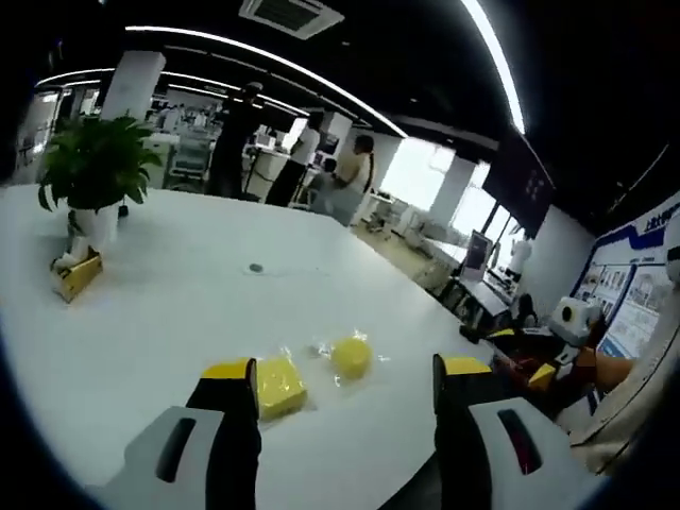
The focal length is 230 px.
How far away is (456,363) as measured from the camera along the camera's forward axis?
0.278 ft

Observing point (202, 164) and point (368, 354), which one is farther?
point (202, 164)

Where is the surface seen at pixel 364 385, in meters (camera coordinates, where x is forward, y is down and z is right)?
(0.389, 0.257, 0.041)

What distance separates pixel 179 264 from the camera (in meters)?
0.443

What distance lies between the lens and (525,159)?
2.329ft

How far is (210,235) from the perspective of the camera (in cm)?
62.8

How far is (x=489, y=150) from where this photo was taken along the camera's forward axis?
11.592 feet

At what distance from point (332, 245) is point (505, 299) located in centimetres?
183.7

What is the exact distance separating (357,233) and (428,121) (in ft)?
9.841

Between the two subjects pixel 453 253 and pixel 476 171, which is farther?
pixel 476 171

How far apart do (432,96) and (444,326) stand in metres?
3.883

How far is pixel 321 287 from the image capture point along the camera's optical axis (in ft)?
2.138

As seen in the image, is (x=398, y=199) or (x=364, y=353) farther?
(x=398, y=199)

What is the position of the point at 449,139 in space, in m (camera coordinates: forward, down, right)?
(4.090, -2.529, 2.329)

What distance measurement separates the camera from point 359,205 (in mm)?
2250

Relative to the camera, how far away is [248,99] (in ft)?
6.716

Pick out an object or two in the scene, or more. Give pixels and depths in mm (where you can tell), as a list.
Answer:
- rounded silicone block (351, 356): 399 mm
- white table (159, 298): 332 mm
- potted plant (92, 171)
- small yellow box (78, 273)
- square silicone block (279, 386): 277 mm

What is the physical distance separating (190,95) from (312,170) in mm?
4132
